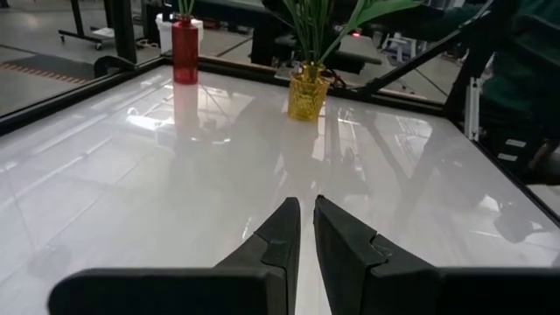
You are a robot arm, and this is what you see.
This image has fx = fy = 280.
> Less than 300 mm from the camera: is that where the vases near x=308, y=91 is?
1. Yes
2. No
2.
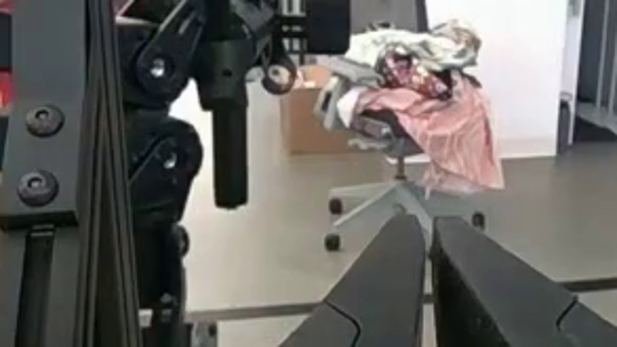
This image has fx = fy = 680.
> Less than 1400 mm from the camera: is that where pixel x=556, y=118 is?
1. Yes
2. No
2.
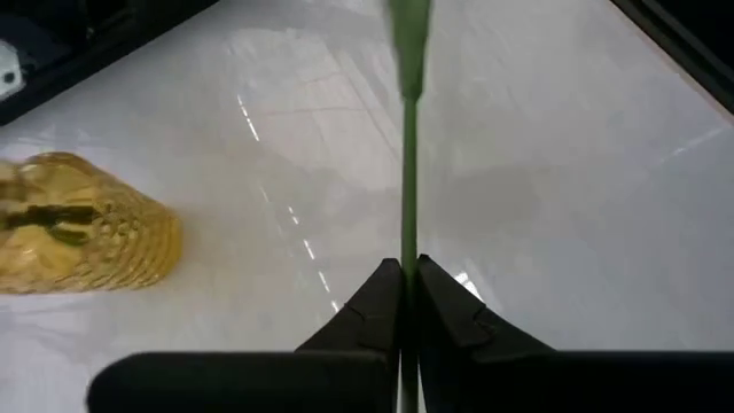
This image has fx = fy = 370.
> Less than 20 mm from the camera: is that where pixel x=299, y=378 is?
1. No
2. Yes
1.
